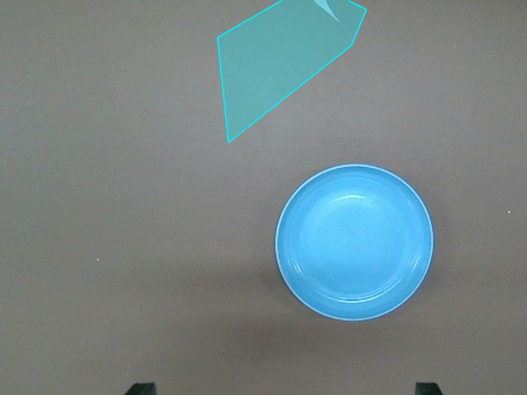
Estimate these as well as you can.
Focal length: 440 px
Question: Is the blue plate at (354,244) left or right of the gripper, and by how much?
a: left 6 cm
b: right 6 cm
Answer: b

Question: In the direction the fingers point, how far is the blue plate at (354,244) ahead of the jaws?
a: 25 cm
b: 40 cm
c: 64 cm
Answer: b

